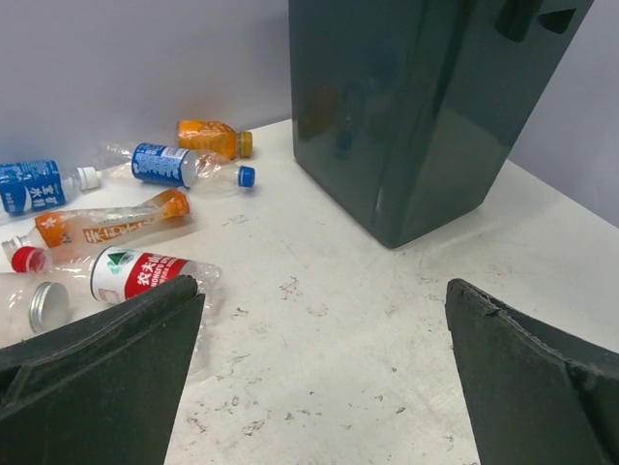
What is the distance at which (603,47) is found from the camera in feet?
2.052

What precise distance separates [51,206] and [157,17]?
294 millimetres

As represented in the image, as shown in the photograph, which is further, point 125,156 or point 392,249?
point 125,156

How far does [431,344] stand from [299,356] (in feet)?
0.505

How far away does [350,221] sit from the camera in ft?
2.023

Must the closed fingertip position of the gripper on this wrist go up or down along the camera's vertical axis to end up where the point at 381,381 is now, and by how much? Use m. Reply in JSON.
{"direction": "down", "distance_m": 0.140}

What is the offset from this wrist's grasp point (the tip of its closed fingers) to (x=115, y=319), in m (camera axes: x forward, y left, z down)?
(-0.046, 0.051, 0.002)

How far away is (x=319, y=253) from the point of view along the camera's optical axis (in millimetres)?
568

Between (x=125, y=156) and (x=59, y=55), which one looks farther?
(x=125, y=156)

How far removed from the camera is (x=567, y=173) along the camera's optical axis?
0.741 meters

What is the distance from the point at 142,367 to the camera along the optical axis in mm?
107

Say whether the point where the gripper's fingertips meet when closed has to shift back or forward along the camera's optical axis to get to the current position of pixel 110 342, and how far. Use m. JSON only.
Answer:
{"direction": "back", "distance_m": 0.056}

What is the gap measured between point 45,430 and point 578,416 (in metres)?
0.089

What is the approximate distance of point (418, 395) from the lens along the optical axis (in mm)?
429

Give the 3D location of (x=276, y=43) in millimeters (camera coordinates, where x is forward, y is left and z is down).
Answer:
(701, 54, -313)

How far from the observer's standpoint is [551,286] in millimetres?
549

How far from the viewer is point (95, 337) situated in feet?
0.299

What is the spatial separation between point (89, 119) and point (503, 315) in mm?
645

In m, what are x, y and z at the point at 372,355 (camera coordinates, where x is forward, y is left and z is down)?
(0.462, -0.072, 0.137)

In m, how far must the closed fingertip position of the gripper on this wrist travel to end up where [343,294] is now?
0.377

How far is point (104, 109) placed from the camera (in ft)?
1.999

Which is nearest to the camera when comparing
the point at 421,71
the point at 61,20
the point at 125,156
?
the point at 421,71

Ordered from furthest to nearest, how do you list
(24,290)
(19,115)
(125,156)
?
(125,156) > (19,115) > (24,290)

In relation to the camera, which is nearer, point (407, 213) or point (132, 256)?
point (132, 256)

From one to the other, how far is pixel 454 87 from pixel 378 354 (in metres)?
0.290

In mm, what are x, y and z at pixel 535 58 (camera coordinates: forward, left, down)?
(441, -247, -189)

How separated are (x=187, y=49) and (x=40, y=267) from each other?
1.179 ft
